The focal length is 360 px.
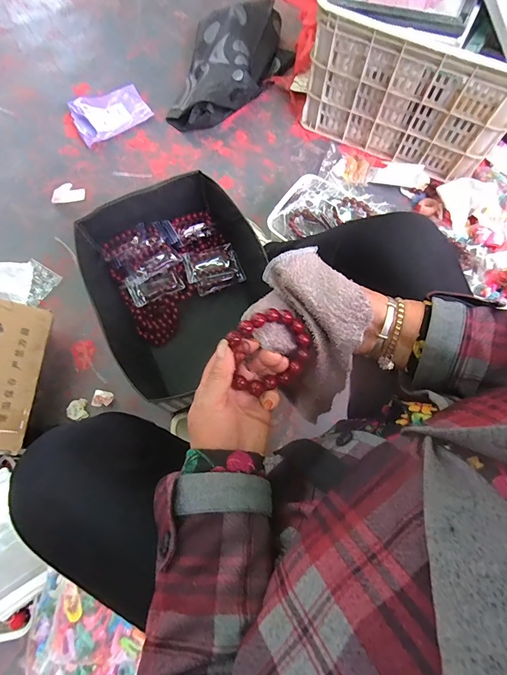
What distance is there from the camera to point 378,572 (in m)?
0.18

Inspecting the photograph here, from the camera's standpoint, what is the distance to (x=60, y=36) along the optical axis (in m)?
1.15

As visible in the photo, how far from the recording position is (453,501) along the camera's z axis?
186 mm

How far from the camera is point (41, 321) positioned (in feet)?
2.29

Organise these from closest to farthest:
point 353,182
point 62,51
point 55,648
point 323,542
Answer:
point 323,542
point 55,648
point 353,182
point 62,51

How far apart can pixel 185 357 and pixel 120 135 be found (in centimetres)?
67.5

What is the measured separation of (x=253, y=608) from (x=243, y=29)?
1315 millimetres

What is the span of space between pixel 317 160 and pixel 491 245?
49.8 centimetres

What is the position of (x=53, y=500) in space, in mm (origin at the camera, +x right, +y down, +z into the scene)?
(-199, 162, 357)

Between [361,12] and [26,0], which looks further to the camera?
[26,0]

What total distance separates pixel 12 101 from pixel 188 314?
878 mm

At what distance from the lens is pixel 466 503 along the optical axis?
184mm

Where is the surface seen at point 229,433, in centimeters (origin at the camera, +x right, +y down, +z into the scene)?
(-2.1, 8.2, 30.4)

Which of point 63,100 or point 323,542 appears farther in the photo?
point 63,100

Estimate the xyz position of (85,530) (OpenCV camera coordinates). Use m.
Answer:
(-0.169, 0.195, 0.361)

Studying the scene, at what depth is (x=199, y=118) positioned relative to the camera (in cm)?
97.3

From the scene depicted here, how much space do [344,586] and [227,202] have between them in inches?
27.21

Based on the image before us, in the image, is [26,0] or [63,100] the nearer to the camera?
[63,100]

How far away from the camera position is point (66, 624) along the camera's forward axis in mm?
479

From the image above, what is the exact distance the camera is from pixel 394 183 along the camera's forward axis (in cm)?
95.7

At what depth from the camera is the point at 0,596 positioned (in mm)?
575

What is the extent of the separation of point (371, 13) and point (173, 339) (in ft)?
2.59

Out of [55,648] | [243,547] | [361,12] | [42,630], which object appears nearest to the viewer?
[243,547]
